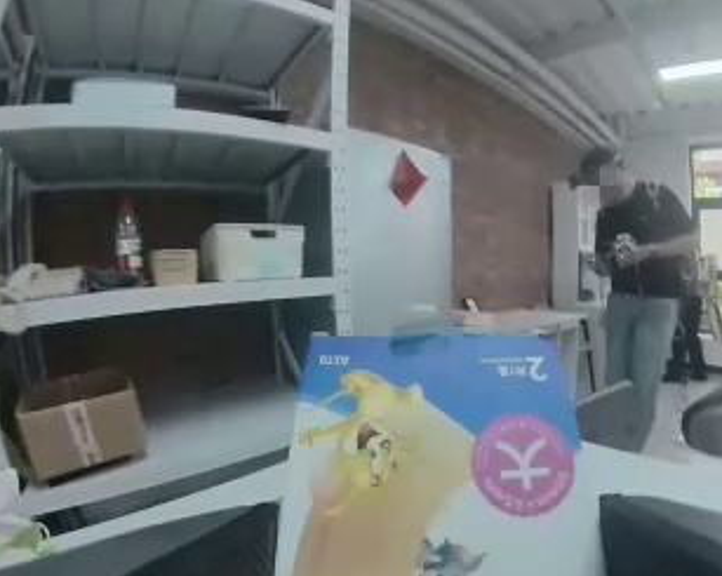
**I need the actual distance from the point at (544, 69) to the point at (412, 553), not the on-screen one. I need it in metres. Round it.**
Somewhere around 2.91 metres.

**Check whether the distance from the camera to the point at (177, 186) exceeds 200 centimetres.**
no

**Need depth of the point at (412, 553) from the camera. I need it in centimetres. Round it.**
Somewhere near 7 centimetres.

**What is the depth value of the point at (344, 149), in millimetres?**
About 1055 millimetres.

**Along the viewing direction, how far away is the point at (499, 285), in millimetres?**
The camera is 2590 millimetres from the point at (499, 285).

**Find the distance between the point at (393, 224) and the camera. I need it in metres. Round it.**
It's about 1.24 metres away.

